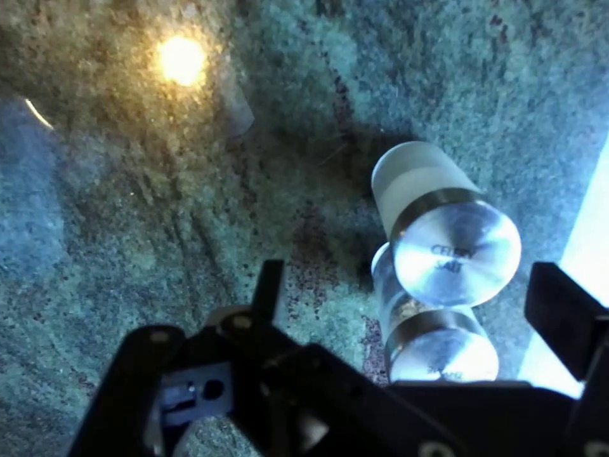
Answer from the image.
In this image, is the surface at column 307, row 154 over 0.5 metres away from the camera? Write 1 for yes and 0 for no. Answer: 0
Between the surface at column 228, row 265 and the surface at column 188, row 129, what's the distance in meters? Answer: My estimate is 0.08 metres.
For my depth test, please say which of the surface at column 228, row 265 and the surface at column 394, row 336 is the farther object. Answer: The farther one is the surface at column 228, row 265.
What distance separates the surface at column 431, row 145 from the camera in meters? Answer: Roughly 0.23 metres from the viewpoint.
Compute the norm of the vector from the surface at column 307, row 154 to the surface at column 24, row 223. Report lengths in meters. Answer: Roughly 0.17 metres in a straight line.
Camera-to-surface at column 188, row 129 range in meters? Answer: It's about 0.24 metres away.
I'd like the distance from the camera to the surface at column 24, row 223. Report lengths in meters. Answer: About 0.27 metres.
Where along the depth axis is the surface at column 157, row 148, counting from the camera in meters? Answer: The depth is 0.25 metres.
